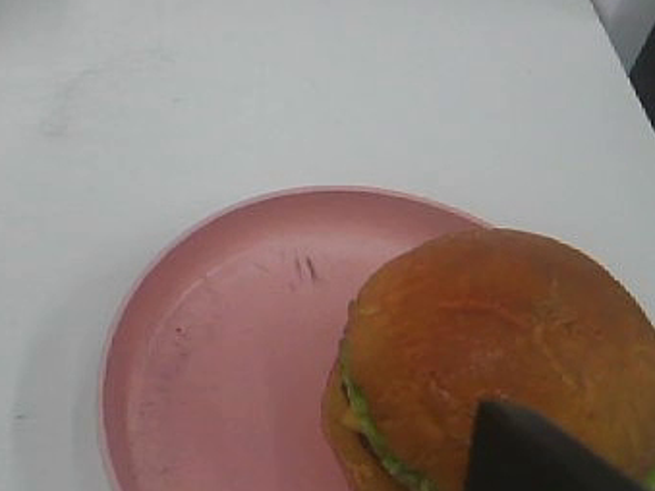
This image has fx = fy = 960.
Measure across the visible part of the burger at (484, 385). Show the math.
Physical span: about 12.1 cm
Opposite edges: (327, 439), (654, 327)
Apparent span = sqrt((654 - 327)^2 + (439 - 327)^2) = 346 px
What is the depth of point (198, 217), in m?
0.466
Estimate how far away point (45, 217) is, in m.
0.463
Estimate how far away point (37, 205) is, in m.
0.467
